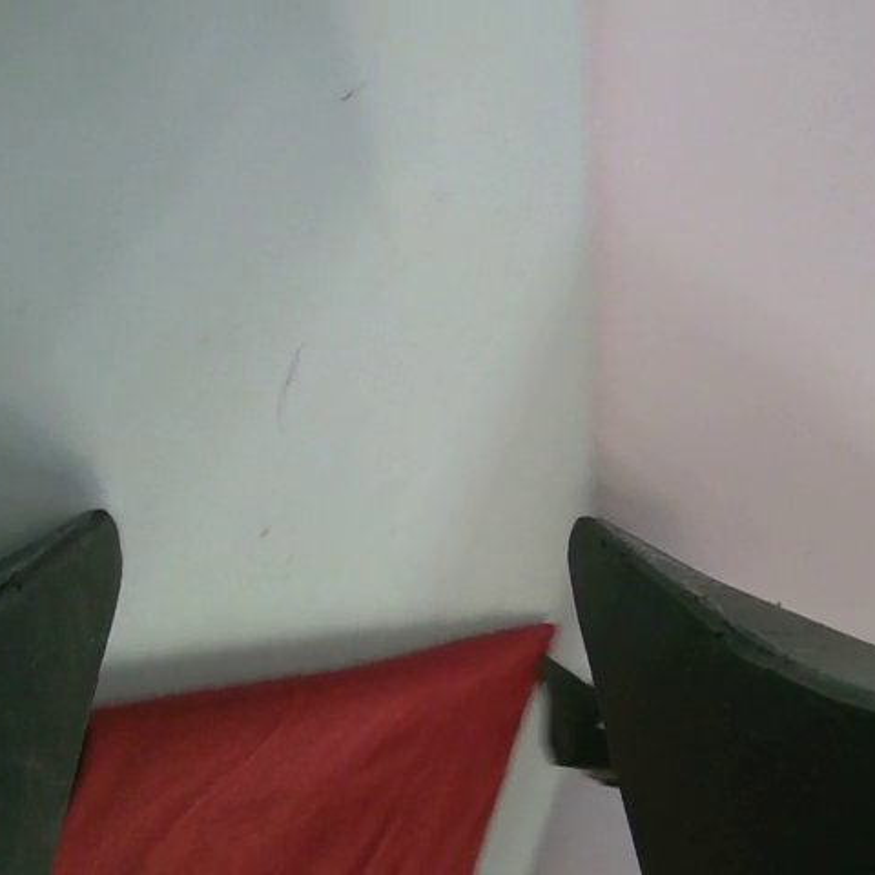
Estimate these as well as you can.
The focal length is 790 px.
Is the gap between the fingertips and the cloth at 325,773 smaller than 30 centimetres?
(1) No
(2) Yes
2
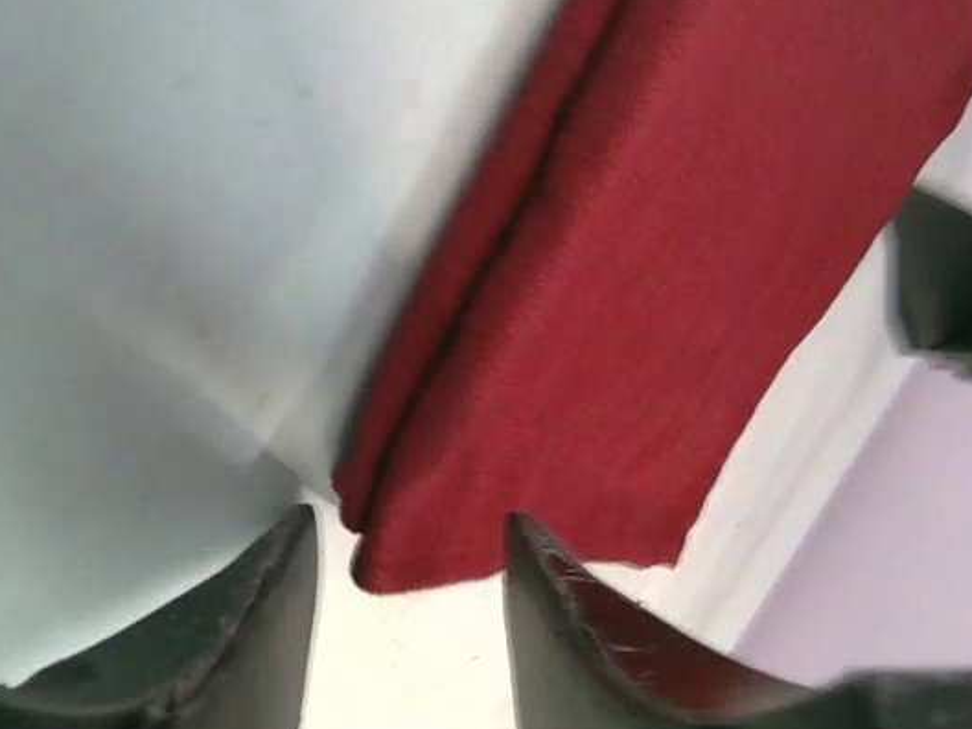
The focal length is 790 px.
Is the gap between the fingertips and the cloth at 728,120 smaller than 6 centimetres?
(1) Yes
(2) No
2
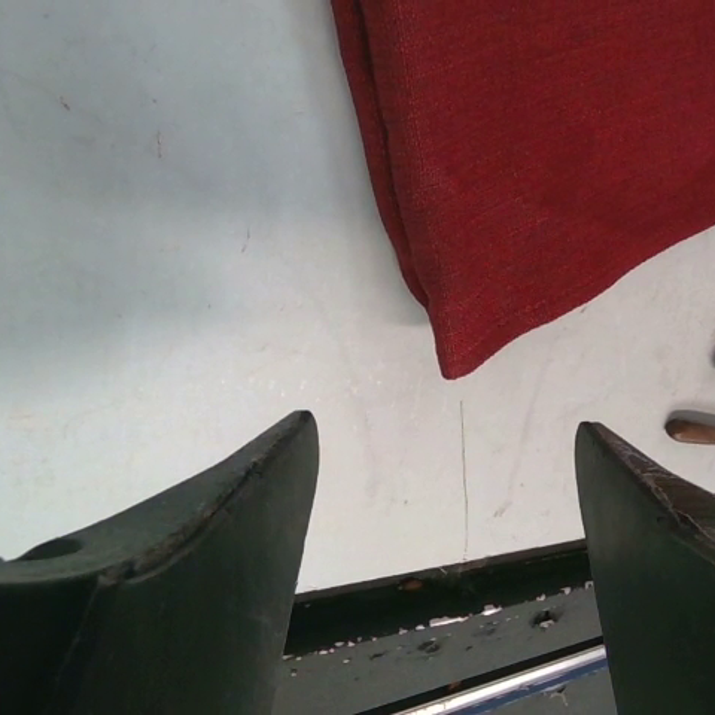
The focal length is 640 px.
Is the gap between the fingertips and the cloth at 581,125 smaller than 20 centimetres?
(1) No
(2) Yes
2
